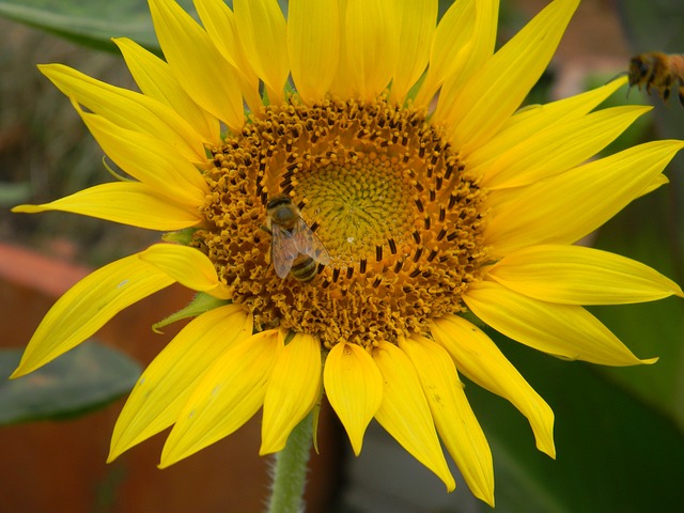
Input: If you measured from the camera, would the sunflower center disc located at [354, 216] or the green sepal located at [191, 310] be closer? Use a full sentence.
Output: When the sunflower center disc located at [354, 216] and the green sepal located at [191, 310] are compared by distance to the camera, the closer is the green sepal.
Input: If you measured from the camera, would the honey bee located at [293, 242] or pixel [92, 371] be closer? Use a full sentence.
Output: When the honey bee located at [293, 242] and pixel [92, 371] are compared by distance to the camera, the closer is the honey bee located at [293, 242].
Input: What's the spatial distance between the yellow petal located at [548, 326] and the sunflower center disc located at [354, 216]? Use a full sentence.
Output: A string stretched from the yellow petal located at [548, 326] to the sunflower center disc located at [354, 216] would measure 1.5 inches.
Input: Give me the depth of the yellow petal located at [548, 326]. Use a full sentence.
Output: Relative to the camera, the yellow petal located at [548, 326] sits at a depth of 7.7 inches.
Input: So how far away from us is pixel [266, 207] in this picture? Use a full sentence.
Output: The photo places pixel [266, 207] at a depth of 8.2 inches.
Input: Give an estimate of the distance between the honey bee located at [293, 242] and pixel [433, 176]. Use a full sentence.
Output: The distance from the honey bee located at [293, 242] to pixel [433, 176] is 1.3 inches.
